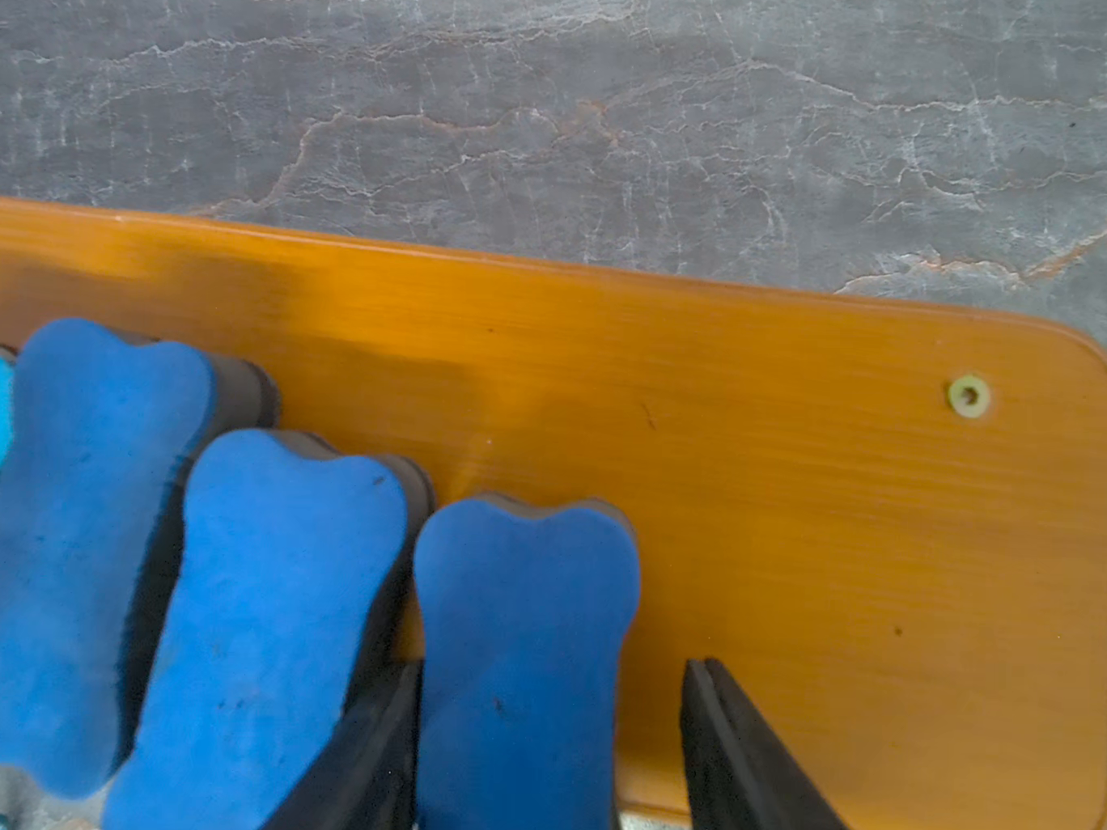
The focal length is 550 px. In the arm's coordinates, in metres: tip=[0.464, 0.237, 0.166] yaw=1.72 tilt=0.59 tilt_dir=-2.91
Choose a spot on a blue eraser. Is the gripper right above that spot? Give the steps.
Blue eraser: pixel (36, 676)
Where the gripper would land: (551, 696)
Gap right in the image ≈ -0.083 m
Gap up in the image ≈ 0.005 m
Image right, in the arm's axes = (cos(yaw), sin(yaw)) = (cos(1.72), sin(1.72)) = (-0.149, 0.989)
Image up, in the arm's axes = (-sin(yaw), cos(yaw)) = (-0.989, -0.149)
Move = gap right * image right + gap up * image up = -0.083 * (-0.149, 0.989) + 0.005 * (-0.989, -0.149) = (0.007, -0.083) m
Target = tip + move = (0.464, 0.237) + (0.007, -0.083) = (0.471, 0.154) m
Distance to move = sqrt(0.007^2 + (-0.083)^2) = 0.083 m
Lined up (within 0.02 m)? 0.083 >= 0.02, so no
